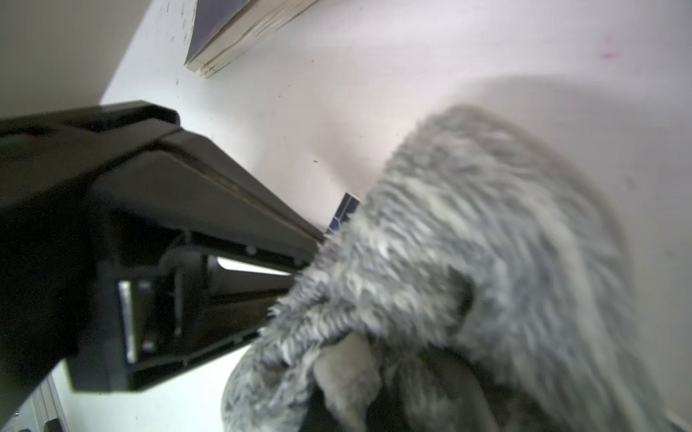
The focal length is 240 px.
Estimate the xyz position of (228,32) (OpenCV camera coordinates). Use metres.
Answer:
(-0.071, -0.103, 0.147)

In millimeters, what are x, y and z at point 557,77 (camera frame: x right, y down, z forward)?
(63, -38, 72)

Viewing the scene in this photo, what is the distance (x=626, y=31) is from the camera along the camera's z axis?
66 mm

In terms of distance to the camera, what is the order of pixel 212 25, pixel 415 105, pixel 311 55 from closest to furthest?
pixel 415 105, pixel 311 55, pixel 212 25

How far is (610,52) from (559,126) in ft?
0.069

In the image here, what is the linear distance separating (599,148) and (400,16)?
0.080 m

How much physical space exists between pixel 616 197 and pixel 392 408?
0.259 ft

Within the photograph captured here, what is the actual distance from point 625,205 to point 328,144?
0.098 meters

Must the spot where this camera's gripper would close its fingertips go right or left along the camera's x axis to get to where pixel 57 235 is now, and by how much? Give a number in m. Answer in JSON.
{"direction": "left", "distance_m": 0.061}

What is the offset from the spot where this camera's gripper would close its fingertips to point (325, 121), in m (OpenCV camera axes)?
(-0.010, -0.091, 0.017)

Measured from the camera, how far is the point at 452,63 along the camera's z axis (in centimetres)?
8.6

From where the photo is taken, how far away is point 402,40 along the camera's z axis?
0.096m

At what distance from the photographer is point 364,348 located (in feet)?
0.210

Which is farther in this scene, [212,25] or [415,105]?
[212,25]

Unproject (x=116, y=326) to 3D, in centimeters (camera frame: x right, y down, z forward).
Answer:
(-6.0, 2.7, 6.3)

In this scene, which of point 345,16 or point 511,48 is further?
point 345,16

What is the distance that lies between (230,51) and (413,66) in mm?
123

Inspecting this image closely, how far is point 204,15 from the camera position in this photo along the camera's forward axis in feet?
0.534

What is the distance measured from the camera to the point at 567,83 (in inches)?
2.79

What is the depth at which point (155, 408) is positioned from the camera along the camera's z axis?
0.179m

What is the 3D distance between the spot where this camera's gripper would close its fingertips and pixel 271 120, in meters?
0.112

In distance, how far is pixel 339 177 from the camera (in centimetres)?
10.7

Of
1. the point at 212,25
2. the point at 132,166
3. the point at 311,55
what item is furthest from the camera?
the point at 212,25

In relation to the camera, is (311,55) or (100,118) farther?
(311,55)

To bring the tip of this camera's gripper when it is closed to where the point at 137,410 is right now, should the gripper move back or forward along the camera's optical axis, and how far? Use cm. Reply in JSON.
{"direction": "forward", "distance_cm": 9.8}

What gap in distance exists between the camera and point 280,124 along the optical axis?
127mm

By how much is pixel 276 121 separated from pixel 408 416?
12.8 cm
